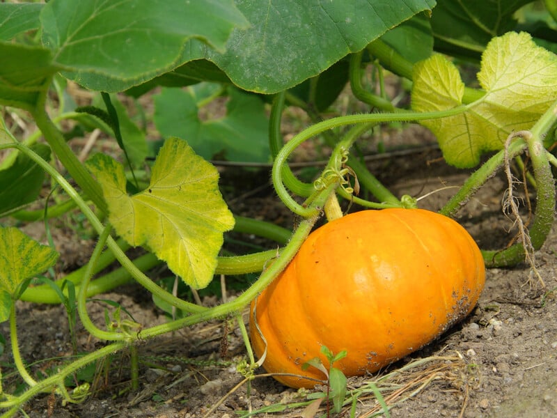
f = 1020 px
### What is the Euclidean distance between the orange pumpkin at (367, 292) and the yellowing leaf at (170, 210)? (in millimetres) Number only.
194

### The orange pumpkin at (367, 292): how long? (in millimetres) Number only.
229

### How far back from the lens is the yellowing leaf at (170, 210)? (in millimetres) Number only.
929

